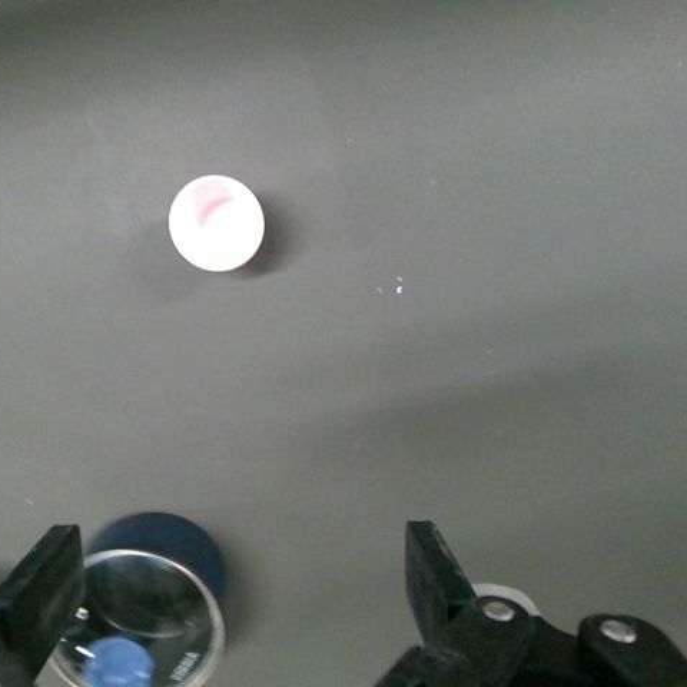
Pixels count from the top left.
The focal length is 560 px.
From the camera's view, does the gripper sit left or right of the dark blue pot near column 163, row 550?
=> Right.
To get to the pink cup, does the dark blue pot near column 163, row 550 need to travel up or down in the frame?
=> Up.
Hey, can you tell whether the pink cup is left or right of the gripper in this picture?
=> Left.
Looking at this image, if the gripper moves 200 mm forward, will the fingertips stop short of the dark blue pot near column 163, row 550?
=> Yes.
